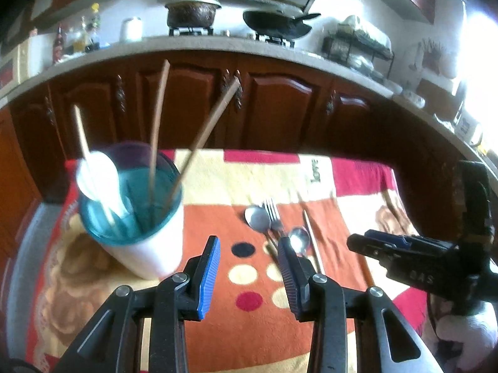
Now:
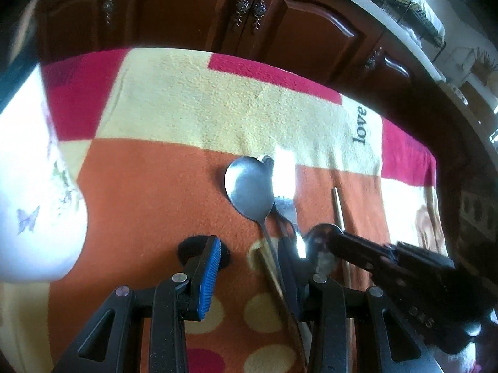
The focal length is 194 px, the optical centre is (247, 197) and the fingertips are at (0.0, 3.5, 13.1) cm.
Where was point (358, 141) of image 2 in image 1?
[315, 181]
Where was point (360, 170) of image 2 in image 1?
[320, 197]
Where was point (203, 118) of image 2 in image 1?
[228, 189]
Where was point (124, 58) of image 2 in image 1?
[174, 158]
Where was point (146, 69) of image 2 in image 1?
[190, 165]
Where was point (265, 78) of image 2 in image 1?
[254, 160]
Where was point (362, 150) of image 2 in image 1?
[319, 185]
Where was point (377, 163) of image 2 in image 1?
[332, 190]
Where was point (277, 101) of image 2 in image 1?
[263, 172]
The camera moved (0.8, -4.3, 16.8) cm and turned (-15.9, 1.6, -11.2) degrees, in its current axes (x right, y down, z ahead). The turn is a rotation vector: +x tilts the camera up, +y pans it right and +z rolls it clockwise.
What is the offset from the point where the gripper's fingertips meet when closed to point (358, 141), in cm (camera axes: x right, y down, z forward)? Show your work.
Same point in image 1: (315, 181)
Lens distortion: too large to triangulate
Depth by eye ≈ 21.0 cm
Right of the camera ≈ 14.0 cm
Down from the camera ≈ -7.0 cm
From the fingertips = (right, down, depth) - fingertips = (14.0, -7.0, 21.0) - (0.0, 3.5, 13.1) = (14.0, -10.5, 7.9) cm
Between the fingers? no
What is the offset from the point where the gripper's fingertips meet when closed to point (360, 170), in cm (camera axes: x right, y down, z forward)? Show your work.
Same point in image 1: (320, 197)
Lens distortion: too large to triangulate
Depth by eye ≈ 21.2 cm
Right of the camera ≈ 14.1 cm
Down from the camera ≈ -3.3 cm
From the fingertips = (right, down, depth) - fingertips = (14.1, -3.3, 21.2) - (0.0, 3.5, 13.1) = (14.1, -6.8, 8.1) cm
Between the fingers? no
